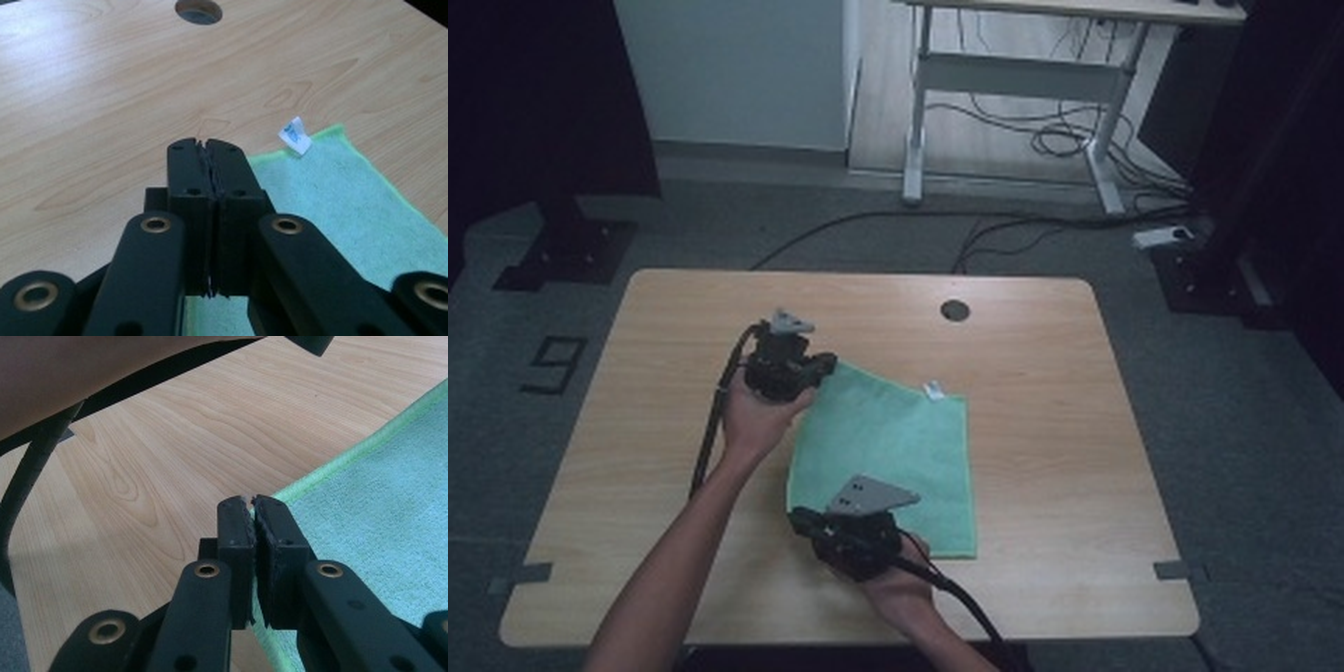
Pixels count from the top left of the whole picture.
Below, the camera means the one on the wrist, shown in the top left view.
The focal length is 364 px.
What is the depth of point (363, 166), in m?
0.28
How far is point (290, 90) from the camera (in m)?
0.32
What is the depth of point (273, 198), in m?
0.25
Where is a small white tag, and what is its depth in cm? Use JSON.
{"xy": [294, 134], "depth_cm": 28.7}
